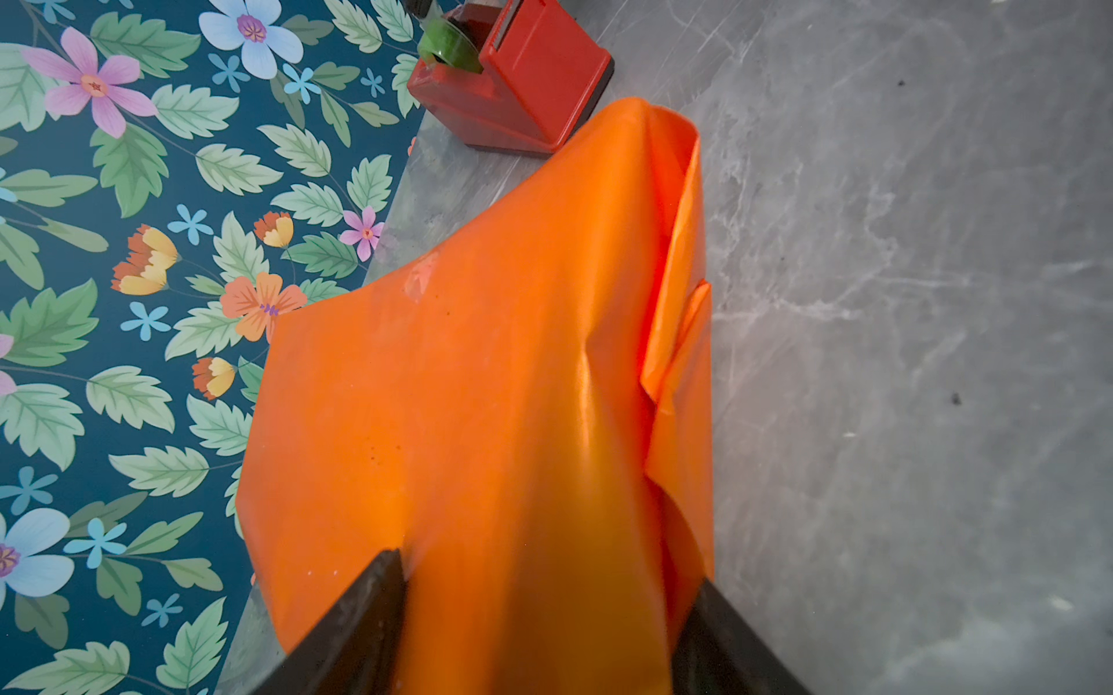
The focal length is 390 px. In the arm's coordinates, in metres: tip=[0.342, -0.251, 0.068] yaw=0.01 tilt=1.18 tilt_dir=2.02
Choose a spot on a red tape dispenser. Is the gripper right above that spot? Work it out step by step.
Red tape dispenser: pixel (512, 73)
Going straight down, the gripper lands at: (531, 577)
Offset right in the image ≈ -0.008 m
Offset up in the image ≈ 0.220 m
Image right, in the arm's axes = (cos(yaw), sin(yaw)) = (cos(0.01), sin(0.01)) = (1.000, 0.010)
Image up, in the arm's axes = (-sin(yaw), cos(yaw)) = (-0.010, 1.000)
Move = offset right × image right + offset up × image up = -0.008 × (1.000, 0.010) + 0.220 × (-0.010, 1.000) = (-0.010, 0.220) m
Goal = tip + move = (0.342, -0.251) + (-0.010, 0.220) = (0.332, -0.031) m
Length of the move = √((-0.010)² + 0.220²) = 0.220 m
Lined up (within 0.02 m)? 0.220 ≥ 0.02, so no
